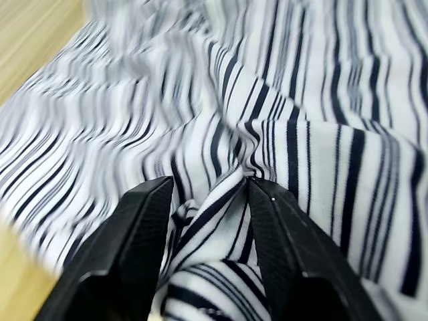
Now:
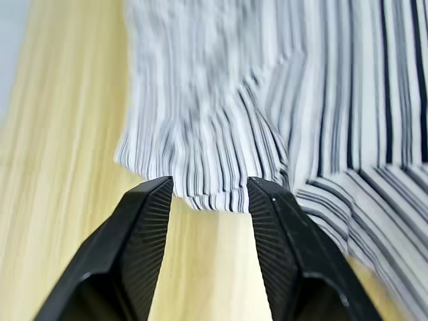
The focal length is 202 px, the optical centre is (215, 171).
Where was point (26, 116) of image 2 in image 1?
out of view
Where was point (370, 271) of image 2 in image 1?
out of view
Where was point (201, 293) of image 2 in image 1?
out of view
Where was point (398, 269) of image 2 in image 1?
out of view
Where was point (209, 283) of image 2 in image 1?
out of view
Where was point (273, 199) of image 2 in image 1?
on the gripper
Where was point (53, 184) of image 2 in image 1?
out of view
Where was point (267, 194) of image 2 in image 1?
on the gripper
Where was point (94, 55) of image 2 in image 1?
out of view
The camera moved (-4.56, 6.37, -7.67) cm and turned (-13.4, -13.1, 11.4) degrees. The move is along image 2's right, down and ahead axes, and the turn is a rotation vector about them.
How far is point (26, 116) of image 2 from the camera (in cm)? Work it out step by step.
Same point in image 1: out of view, so can't triangulate
Estimated depth ≈ 50.9 cm
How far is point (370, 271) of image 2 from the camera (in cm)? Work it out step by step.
Same point in image 1: out of view, so can't triangulate
Estimated depth ≈ 11.8 cm
